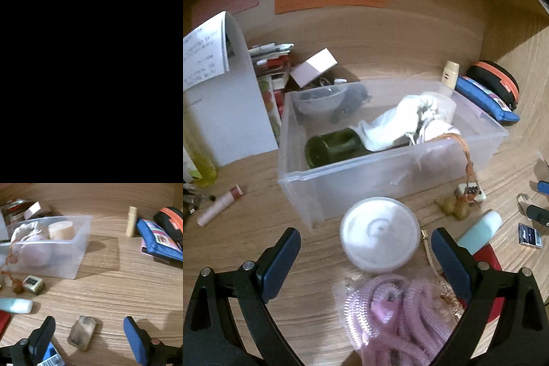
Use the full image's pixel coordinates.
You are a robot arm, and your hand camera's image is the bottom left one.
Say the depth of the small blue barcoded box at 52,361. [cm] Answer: About 9.0 cm.
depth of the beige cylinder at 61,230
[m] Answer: About 0.204 m.
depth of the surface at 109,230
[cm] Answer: About 38.7 cm.
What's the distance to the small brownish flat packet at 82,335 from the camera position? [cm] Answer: About 11.9 cm.
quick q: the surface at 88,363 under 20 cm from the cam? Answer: Yep.
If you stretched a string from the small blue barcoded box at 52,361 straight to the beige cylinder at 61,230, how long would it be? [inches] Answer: About 8.2 in.
